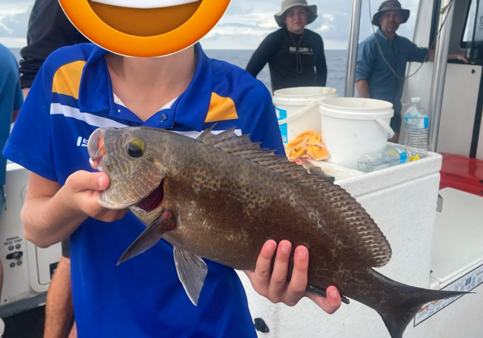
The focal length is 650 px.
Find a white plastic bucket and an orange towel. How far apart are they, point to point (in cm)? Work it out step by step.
White plastic bucket: at (354, 127), depth ≈ 242.6 cm
Orange towel: at (307, 147), depth ≈ 254.1 cm
Gap across the image ≈ 17.9 cm
Depth gap = 254.1 − 242.6 = 11.5 cm
Distance = √(gap across the image² + depth gap²) = √(17.9² + 11.5²) = 21.3 cm
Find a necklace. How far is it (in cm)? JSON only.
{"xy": [297, 52], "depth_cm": 376.5}
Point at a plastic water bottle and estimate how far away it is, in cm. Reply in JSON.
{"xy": [416, 128], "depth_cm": 272.5}
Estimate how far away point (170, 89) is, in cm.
183.7
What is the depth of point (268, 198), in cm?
172.0
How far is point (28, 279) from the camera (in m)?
2.644
